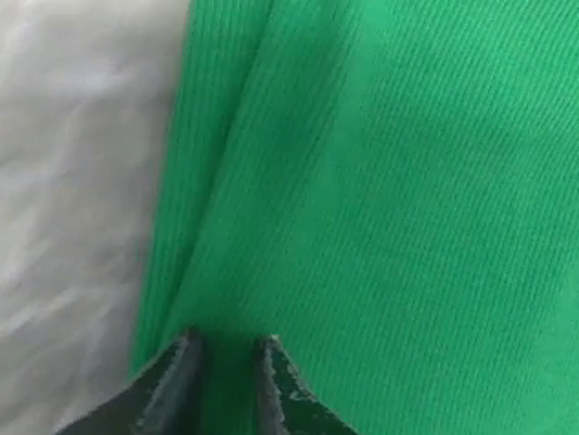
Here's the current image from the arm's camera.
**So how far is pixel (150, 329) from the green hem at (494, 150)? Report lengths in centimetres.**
Around 9 cm.

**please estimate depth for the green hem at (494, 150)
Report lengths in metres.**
I'd estimate 0.17 m.

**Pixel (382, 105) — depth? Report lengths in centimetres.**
Roughly 16 cm.

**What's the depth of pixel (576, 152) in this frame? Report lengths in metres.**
I'd estimate 0.18 m.

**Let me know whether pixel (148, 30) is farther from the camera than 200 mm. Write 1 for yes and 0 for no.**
0

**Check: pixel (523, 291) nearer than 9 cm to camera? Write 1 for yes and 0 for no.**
0

